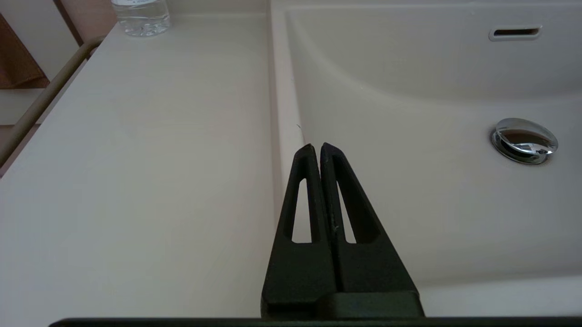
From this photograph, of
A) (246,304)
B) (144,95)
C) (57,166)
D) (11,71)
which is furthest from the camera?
(11,71)

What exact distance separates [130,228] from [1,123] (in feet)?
2.176

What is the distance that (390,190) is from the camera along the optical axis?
1.058 feet

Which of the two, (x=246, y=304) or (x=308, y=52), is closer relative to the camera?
(x=246, y=304)

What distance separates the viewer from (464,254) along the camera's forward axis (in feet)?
0.919

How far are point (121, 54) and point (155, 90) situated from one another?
4.08 inches

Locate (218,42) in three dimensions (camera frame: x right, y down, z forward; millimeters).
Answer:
(-102, -175, 408)

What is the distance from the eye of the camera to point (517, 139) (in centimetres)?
36.2

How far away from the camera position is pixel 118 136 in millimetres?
289

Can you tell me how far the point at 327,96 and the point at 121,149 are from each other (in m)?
0.238

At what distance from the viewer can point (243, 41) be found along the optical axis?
41.2 centimetres

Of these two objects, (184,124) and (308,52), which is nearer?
(184,124)

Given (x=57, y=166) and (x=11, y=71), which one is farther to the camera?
(x=11, y=71)

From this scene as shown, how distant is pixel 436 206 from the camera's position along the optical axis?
315 mm

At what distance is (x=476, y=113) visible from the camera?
0.413m

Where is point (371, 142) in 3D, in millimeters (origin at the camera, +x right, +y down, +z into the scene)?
(98, -31, 361)

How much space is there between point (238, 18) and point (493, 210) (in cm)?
43.4

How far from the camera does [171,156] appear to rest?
274mm

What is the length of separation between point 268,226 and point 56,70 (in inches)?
22.60

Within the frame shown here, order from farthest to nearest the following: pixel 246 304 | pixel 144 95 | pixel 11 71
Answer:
1. pixel 11 71
2. pixel 144 95
3. pixel 246 304

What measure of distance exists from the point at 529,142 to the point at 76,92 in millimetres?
541

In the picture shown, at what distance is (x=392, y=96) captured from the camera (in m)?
0.409

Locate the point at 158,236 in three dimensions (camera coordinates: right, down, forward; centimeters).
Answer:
(-10.1, 5.2, 22.3)
